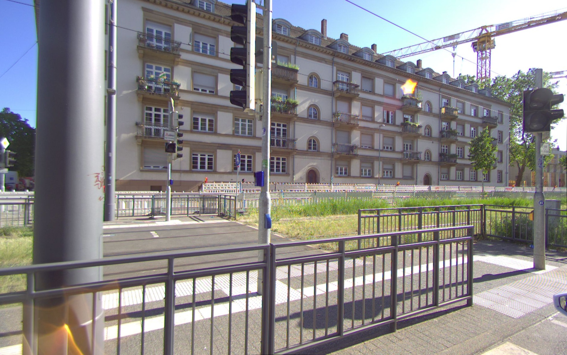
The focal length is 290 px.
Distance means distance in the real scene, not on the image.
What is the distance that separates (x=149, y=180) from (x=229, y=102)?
21081mm

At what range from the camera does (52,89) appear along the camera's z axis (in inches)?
64.9

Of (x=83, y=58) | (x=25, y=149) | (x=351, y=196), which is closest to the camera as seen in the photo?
(x=25, y=149)

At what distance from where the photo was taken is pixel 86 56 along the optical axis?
5.85 ft

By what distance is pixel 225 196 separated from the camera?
546 inches

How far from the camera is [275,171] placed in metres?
28.0

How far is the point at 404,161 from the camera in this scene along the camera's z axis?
121ft

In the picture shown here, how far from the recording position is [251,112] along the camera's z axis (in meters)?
3.79

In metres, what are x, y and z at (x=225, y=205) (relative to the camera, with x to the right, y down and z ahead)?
(-2.72, 1.12, 13.12)

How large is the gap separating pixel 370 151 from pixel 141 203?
87.9 feet

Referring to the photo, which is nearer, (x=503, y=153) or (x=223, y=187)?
(x=223, y=187)

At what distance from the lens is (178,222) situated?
10.6 m

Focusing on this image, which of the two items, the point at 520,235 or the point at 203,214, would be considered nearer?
the point at 520,235

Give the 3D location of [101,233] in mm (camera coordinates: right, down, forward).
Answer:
(-5188, 1445, 8183)

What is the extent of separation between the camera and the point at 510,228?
7.76 metres

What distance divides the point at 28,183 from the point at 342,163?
31.6 meters

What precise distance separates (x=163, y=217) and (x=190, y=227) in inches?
107

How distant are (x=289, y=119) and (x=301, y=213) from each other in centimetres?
1628

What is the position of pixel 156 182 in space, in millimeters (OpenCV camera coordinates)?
(-10113, 200, 22704)

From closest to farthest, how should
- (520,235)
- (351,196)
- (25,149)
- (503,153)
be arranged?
(25,149), (520,235), (351,196), (503,153)

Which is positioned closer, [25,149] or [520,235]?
[25,149]

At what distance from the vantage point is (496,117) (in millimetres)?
48883

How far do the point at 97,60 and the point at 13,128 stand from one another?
58360 mm
